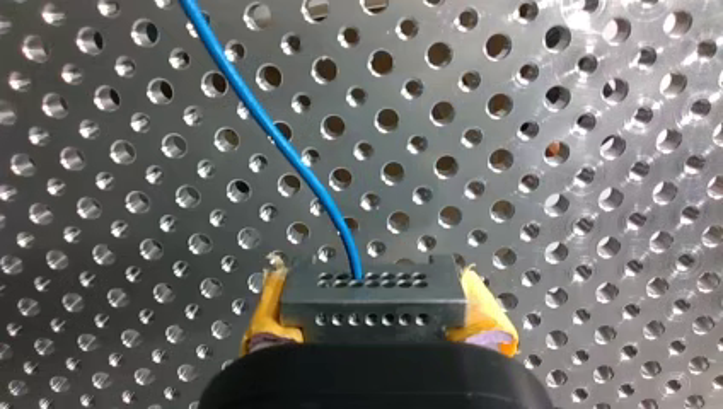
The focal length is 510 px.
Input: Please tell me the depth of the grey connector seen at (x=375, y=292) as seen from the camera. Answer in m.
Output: approx. 0.113 meters
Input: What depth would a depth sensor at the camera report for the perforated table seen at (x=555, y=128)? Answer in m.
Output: approx. 0.188 meters
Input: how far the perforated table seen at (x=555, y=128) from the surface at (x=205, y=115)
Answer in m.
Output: approx. 0.128 meters
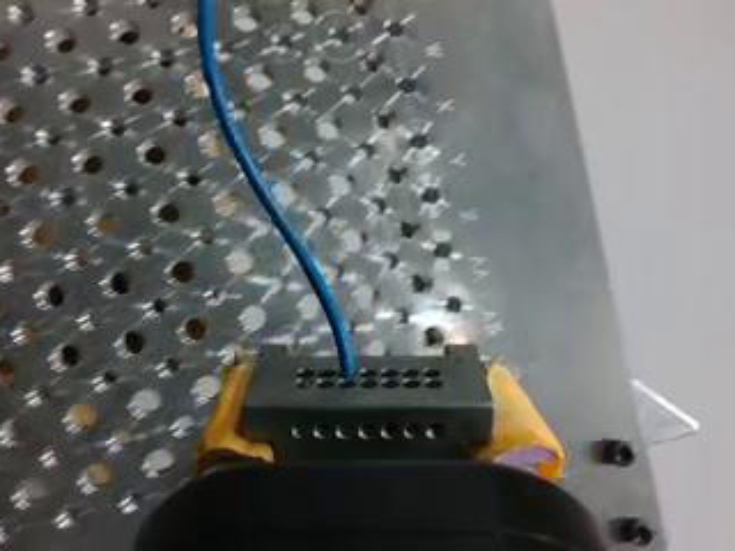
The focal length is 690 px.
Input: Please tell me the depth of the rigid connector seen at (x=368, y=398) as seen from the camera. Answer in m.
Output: approx. 0.111 meters
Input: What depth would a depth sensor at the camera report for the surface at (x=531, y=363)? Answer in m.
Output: approx. 0.252 meters
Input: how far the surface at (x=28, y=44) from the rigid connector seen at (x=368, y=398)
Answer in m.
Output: approx. 0.180 meters
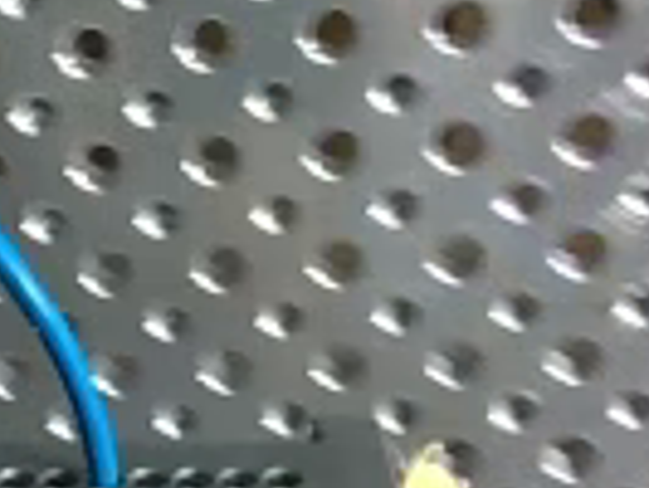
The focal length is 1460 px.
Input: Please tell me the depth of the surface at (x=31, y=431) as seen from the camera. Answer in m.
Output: approx. 0.270 meters
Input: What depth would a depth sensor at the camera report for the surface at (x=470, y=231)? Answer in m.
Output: approx. 0.254 meters
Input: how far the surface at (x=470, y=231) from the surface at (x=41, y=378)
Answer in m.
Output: approx. 0.082 meters
